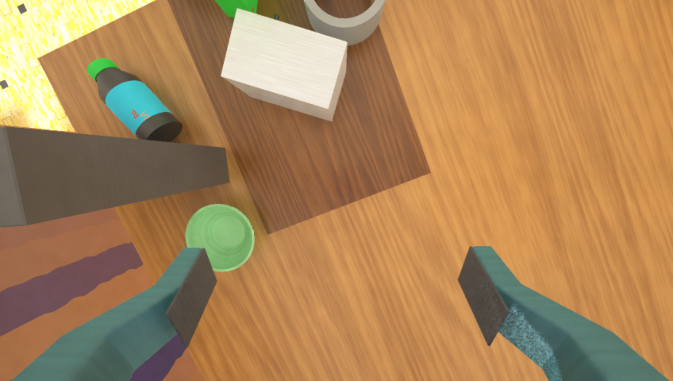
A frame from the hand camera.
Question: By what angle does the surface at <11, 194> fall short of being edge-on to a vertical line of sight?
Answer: 90°

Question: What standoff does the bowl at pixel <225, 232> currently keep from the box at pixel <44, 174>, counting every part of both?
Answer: 0.02 meters

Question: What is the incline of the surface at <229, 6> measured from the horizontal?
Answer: 90°

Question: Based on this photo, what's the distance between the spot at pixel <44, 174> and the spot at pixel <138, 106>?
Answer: 0.21 meters

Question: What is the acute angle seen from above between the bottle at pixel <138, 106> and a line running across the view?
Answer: 48°

